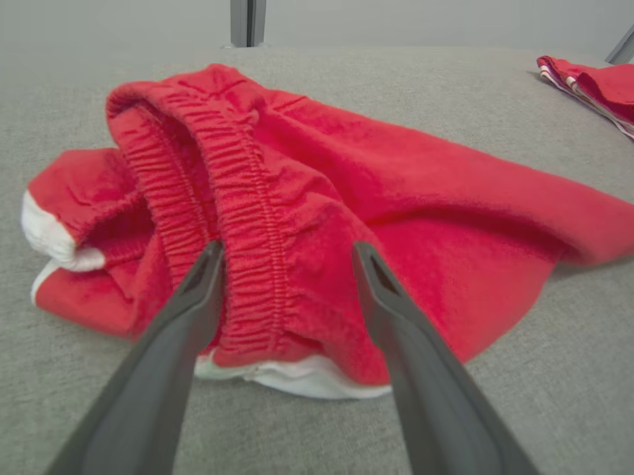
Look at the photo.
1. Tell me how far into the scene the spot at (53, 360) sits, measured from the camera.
~12.2 cm
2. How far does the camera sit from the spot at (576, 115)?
~31.4 cm
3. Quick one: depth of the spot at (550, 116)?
~30.3 cm
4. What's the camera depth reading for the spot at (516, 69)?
~38.3 cm
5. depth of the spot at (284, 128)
~15.4 cm
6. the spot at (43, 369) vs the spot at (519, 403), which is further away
the spot at (519, 403)
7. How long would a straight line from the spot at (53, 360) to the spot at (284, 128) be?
~13.9 cm
